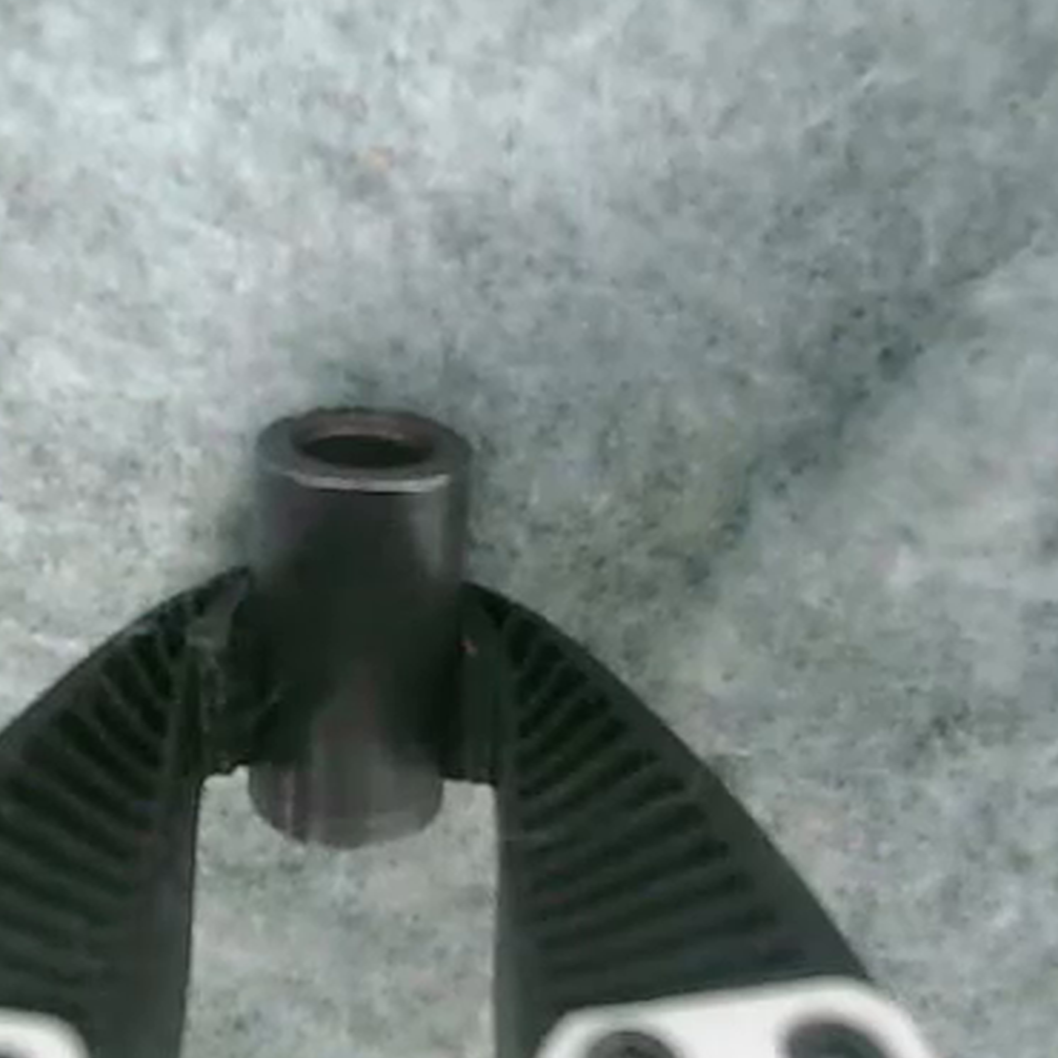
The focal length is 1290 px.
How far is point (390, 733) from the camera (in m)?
0.109
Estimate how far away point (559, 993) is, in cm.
7.9
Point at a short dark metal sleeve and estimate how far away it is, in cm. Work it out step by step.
Position in the image: (361, 490)
Endpoints: (340, 845), (366, 412)
Apparent span = sqrt((366 - 340)^2 + (845 - 412)^2) = 434 px
Real span ≈ 3.7 cm
Distance = focal length * real span / apparent span = 1290 * 3.7 / 434 = 11.0 cm
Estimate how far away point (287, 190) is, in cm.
10.9
